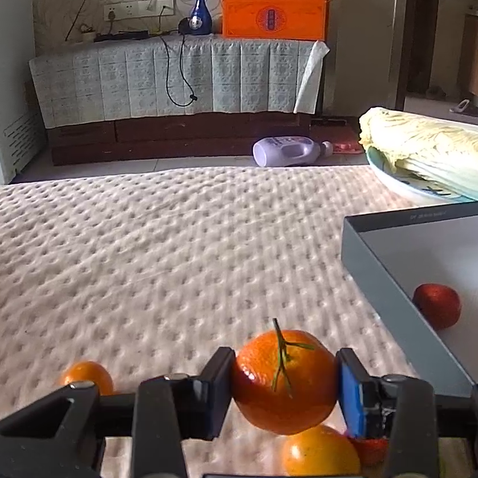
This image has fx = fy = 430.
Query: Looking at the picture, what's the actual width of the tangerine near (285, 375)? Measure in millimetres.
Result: roughly 35 millimeters
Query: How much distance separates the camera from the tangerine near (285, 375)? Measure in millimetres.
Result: roughly 131 millimeters
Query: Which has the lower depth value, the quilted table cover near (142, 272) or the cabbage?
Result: the quilted table cover
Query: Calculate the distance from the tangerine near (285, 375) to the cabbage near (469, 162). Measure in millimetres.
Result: roughly 386 millimeters
